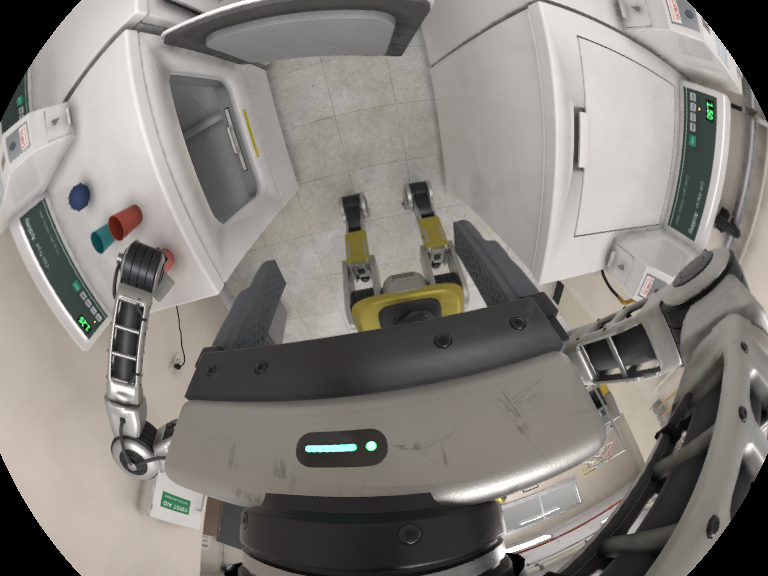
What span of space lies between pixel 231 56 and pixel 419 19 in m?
0.573

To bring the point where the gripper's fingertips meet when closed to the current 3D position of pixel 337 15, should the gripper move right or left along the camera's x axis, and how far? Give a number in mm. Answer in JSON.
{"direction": "left", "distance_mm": 79}

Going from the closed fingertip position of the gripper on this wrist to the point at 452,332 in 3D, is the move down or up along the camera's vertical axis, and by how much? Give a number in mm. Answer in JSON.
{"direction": "down", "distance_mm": 33}

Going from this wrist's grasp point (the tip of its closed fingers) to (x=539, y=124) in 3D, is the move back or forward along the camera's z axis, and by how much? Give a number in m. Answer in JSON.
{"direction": "forward", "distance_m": 0.224}

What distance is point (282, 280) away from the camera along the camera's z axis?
0.501ft

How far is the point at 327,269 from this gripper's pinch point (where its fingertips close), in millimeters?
1458

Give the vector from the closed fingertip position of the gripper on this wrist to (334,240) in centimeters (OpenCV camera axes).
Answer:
(-27.9, -25.8, 129.5)

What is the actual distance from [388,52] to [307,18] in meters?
0.399

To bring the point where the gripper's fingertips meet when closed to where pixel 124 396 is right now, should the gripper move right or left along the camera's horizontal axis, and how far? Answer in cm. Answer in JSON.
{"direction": "left", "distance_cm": 34.0}

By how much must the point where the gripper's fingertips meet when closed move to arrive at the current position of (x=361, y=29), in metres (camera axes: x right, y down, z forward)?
(-0.038, -0.555, 0.197)

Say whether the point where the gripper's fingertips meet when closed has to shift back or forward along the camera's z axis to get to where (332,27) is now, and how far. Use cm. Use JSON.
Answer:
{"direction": "forward", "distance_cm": 17.9}

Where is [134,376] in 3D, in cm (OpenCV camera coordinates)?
(-33.9, 12.0, 20.6)

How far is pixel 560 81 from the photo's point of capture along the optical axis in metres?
0.267

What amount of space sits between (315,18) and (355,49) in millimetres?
269

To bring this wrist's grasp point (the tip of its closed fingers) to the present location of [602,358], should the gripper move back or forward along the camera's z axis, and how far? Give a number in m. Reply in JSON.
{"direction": "forward", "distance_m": 0.056}

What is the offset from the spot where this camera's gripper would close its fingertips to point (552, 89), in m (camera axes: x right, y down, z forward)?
(0.320, -0.342, 0.133)

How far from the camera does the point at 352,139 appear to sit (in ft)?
3.624

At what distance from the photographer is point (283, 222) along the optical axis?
1346 millimetres

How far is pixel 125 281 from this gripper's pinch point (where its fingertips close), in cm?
33.3

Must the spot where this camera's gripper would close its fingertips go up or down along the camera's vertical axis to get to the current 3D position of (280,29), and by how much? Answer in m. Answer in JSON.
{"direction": "up", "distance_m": 0.537}
